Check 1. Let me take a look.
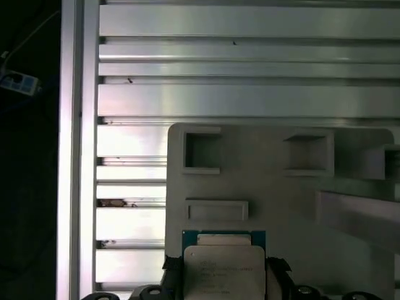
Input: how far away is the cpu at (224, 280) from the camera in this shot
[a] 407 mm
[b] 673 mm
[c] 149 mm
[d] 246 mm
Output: [c] 149 mm
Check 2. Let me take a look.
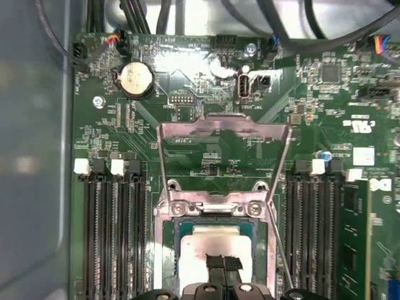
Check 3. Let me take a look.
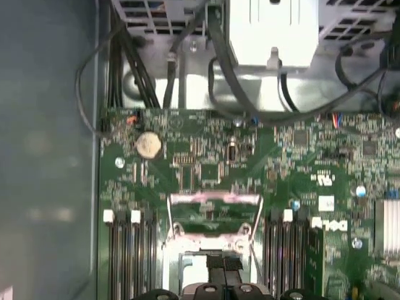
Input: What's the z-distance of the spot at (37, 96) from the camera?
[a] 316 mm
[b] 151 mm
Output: [b] 151 mm
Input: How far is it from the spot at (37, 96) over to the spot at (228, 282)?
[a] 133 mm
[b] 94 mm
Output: [a] 133 mm
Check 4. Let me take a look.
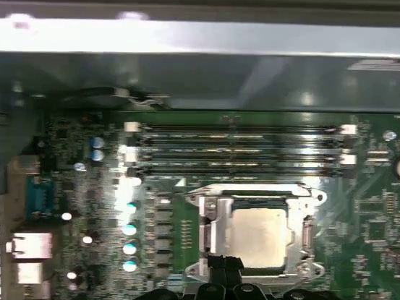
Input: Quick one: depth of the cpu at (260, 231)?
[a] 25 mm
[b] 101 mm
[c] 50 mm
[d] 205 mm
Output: [d] 205 mm
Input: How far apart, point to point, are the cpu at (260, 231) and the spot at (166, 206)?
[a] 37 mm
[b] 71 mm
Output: [b] 71 mm
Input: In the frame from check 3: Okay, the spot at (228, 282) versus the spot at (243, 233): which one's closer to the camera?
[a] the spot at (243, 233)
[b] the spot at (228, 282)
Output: [b] the spot at (228, 282)
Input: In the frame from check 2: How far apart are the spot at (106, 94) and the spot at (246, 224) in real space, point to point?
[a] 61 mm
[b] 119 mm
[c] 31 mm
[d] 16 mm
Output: [b] 119 mm
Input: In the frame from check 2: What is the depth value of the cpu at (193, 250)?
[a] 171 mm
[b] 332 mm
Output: [a] 171 mm
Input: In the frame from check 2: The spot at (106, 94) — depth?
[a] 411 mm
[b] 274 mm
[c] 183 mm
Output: [c] 183 mm
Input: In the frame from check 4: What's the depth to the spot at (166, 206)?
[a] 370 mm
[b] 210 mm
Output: [b] 210 mm
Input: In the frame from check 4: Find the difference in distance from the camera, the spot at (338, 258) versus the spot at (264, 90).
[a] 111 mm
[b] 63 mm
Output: [b] 63 mm
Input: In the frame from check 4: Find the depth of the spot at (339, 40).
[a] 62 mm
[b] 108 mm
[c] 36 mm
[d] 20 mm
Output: [a] 62 mm
